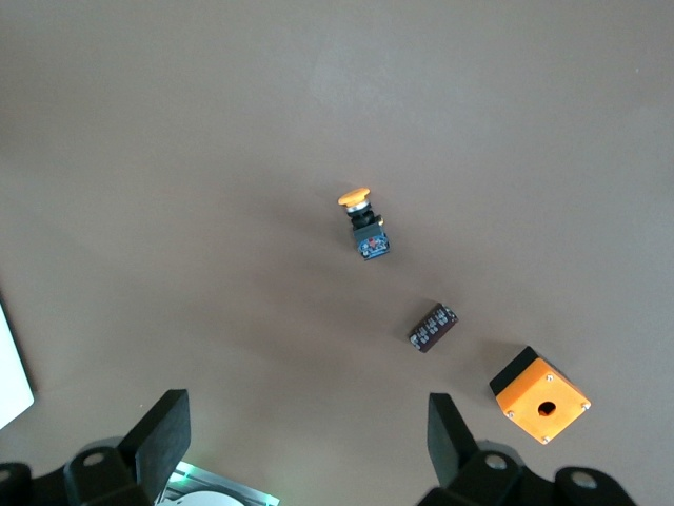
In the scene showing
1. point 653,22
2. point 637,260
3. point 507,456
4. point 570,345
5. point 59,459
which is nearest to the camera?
point 507,456

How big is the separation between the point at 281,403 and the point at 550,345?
372 mm

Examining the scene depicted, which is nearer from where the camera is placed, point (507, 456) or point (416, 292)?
point (507, 456)

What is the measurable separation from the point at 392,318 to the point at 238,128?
304mm

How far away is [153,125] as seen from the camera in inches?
19.07

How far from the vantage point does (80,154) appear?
0.498 m

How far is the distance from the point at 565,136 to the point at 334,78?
271 mm

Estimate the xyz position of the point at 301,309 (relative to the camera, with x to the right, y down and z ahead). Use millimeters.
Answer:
(-50, 72, 536)

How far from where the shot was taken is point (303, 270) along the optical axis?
1.712 feet

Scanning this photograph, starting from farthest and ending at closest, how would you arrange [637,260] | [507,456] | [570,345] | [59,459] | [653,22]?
[59,459] > [570,345] > [637,260] > [653,22] > [507,456]

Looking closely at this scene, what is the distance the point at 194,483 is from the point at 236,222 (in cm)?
41.9

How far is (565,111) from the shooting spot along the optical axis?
454 millimetres

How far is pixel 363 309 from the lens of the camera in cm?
53.1

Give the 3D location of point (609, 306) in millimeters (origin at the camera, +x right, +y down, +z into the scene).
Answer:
(341, 65, 511)

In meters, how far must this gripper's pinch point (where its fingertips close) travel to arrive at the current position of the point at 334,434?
0.467

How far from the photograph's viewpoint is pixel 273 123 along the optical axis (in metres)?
0.476

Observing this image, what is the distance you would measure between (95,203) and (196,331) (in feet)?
0.685

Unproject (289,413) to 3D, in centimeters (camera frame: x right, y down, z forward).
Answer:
(-7.2, 22.7, 58.1)

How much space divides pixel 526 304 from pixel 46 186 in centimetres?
62.7

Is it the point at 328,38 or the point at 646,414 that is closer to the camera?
the point at 328,38

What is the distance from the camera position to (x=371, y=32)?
444 millimetres

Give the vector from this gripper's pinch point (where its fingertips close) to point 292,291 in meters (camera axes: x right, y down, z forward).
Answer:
(-0.051, -0.012, 0.367)

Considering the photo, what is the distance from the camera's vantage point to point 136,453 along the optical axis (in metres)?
0.112

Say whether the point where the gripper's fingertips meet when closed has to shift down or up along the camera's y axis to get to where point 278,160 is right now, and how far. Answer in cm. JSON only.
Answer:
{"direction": "up", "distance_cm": 17.2}

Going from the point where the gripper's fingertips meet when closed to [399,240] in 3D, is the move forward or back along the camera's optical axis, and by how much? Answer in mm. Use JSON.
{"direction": "forward", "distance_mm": 341}

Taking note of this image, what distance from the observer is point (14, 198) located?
51.8cm
